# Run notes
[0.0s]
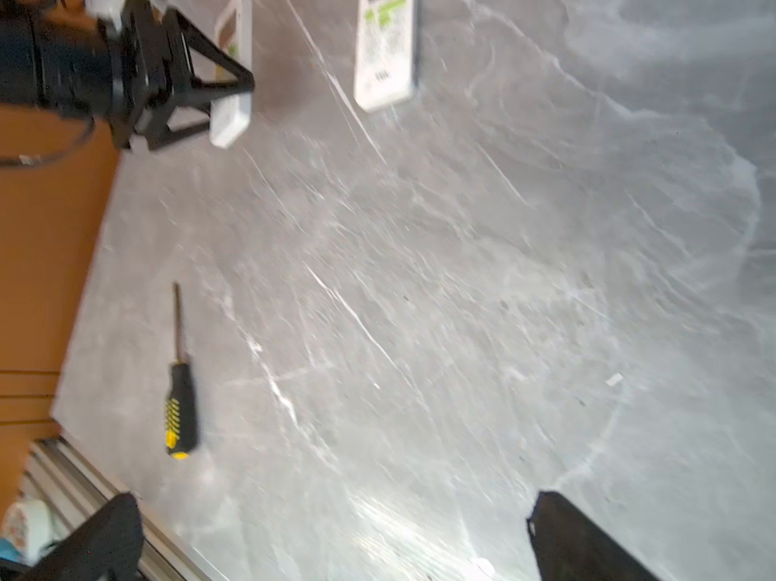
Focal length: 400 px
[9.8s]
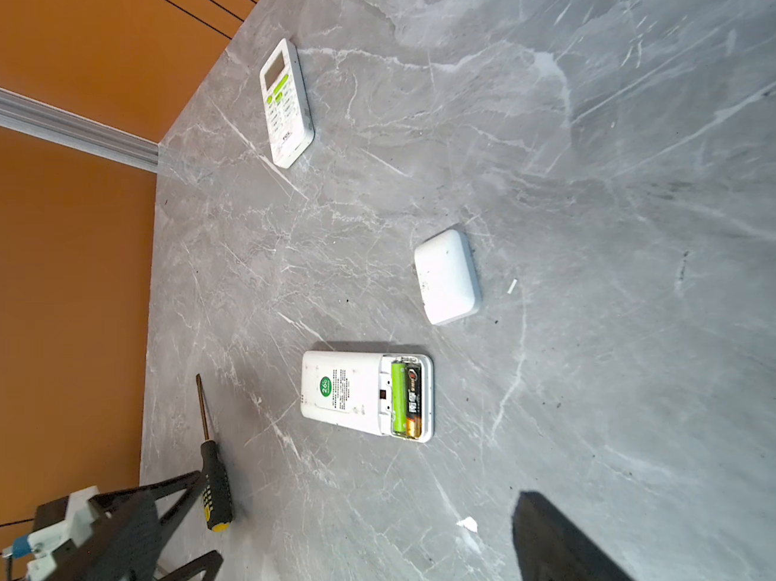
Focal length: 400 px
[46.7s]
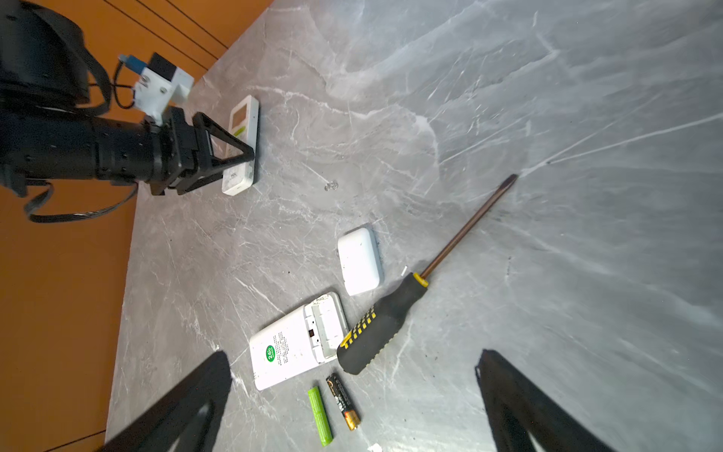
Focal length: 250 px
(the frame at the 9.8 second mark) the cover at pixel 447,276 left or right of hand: right
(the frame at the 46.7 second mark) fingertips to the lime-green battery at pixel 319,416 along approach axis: 7 centimetres
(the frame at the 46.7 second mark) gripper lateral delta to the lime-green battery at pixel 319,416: 3 centimetres to the left
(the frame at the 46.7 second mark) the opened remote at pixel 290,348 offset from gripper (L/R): 6 centimetres to the left
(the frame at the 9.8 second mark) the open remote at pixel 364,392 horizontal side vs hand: right
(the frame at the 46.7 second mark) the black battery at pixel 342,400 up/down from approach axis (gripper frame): 14 centimetres down
